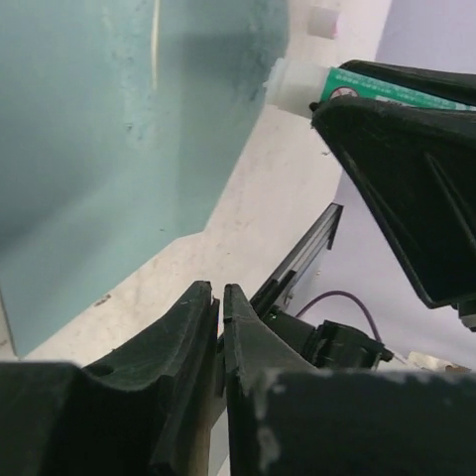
need to line the fingers up with the white-and-green glue tube, which way, left or right?
=> Right
How far should the end effector advance along its axis to be level with the small white cap at pixel (320, 30) in cm?
=> 25.1 centimetres
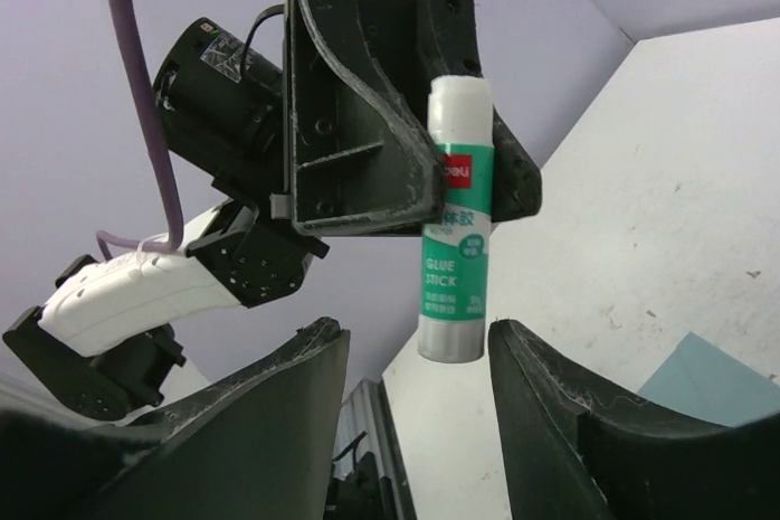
need to line the fingers up with the small white cap at pixel (460, 95), which way, left or right?
=> Right
How far should the end effector advance along its axis to be level with the small white cap at pixel (460, 95) in cm?
=> 3.3 centimetres
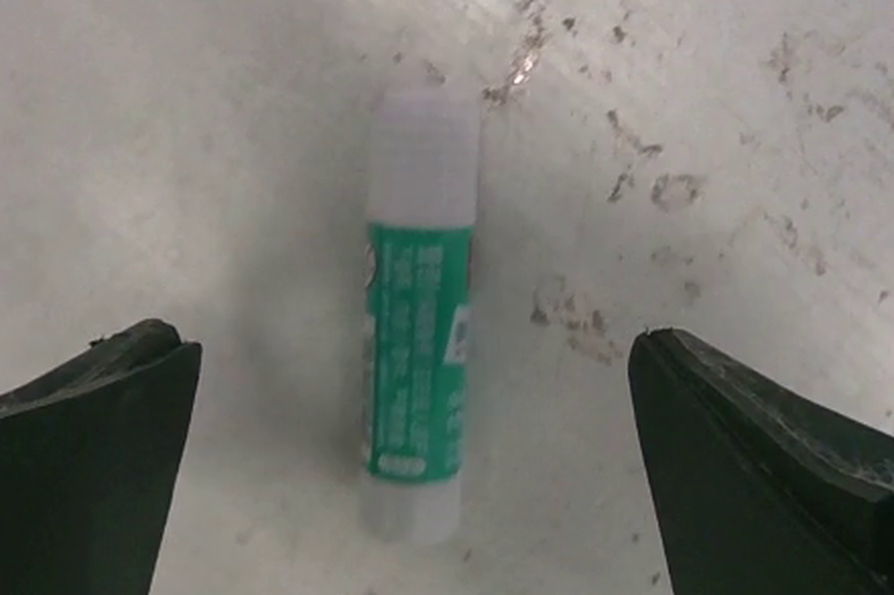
How far should the end effector advance along its axis to be level with the glue tube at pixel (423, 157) in cm?
=> 3.4 centimetres
